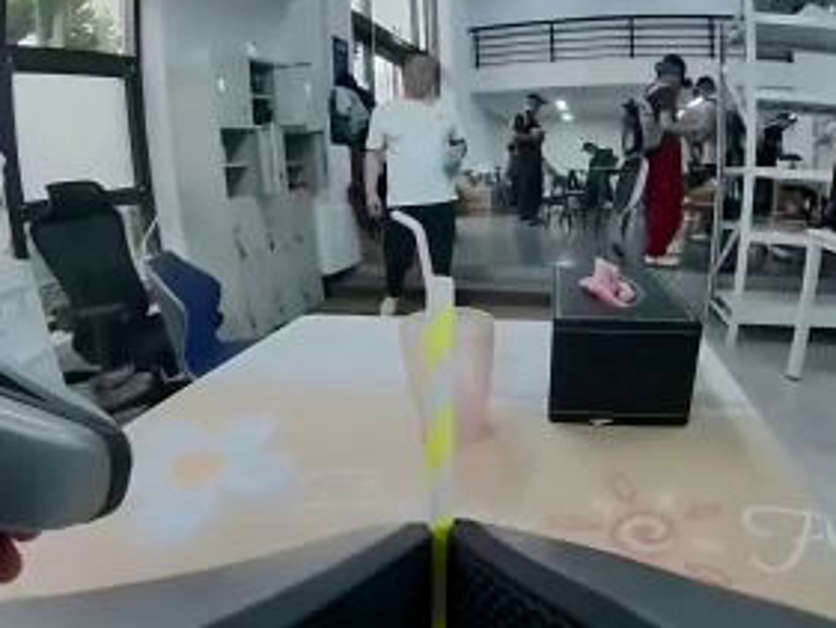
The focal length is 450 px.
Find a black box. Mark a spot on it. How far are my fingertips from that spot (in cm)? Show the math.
Where the fingertips would meet: pixel (420, 526), depth ≈ 10.7 cm
Black box: pixel (620, 364), depth ≈ 36.1 cm
Ahead = object depth − fingertip depth = 36.1 − 10.7 = 25.4 cm
Right of the fingertips ≈ 15.0 cm
Down from the fingertips ≈ -1.1 cm
Distance = √(ahead² + right² + down²) = √(25.4² + 15.0² + (-1.1)²) = 29.5 cm
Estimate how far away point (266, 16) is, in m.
3.126
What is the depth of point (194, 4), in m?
2.470
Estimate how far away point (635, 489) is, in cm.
29.7
